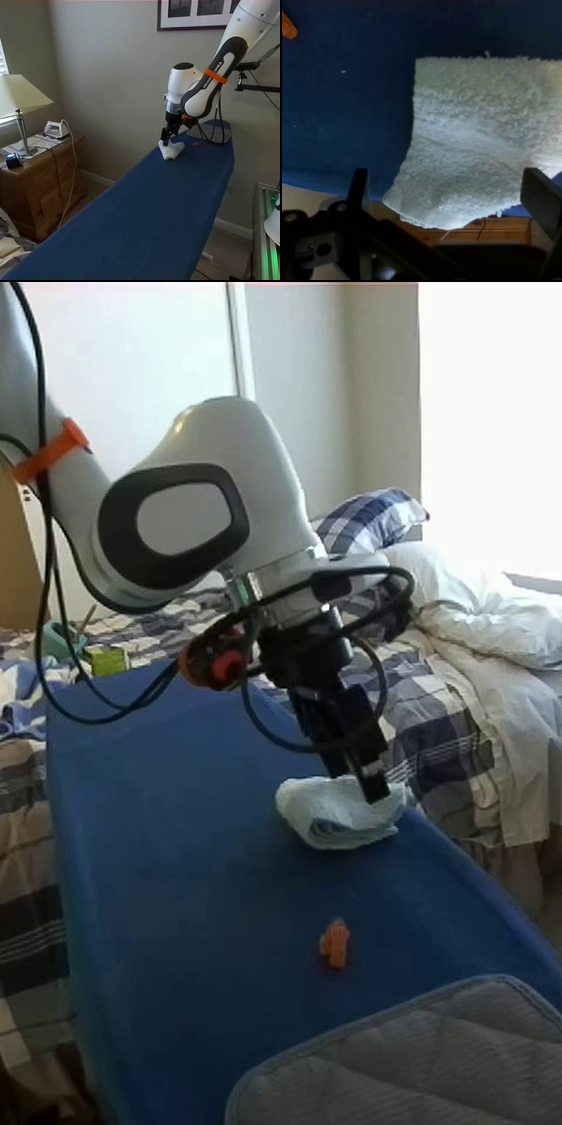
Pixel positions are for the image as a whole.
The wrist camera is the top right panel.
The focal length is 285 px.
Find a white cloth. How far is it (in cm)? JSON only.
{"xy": [500, 120], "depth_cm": 15.0}
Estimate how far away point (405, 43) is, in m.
0.179
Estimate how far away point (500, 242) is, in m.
0.097
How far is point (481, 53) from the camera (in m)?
0.172
